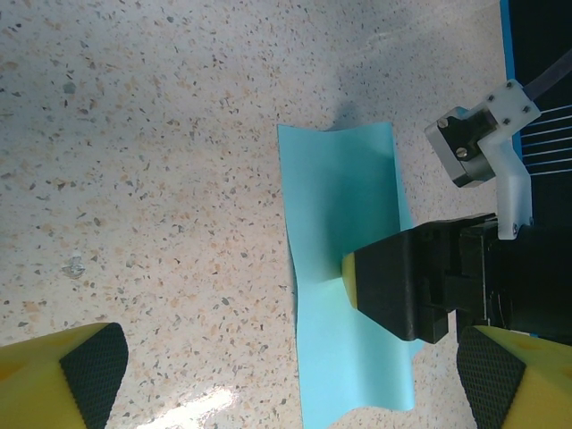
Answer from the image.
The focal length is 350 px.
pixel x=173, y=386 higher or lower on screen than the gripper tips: lower
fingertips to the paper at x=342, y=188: 17cm
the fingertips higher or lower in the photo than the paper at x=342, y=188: lower
